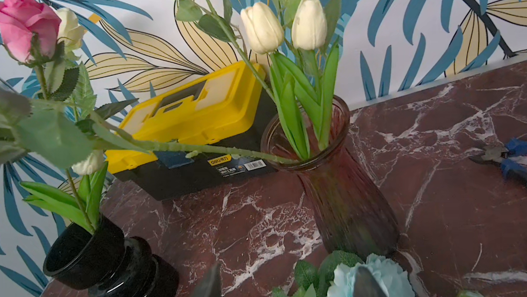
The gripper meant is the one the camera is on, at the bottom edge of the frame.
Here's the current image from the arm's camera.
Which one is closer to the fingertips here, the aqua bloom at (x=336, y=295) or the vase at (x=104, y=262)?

aqua bloom

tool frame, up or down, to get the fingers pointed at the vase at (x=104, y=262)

down

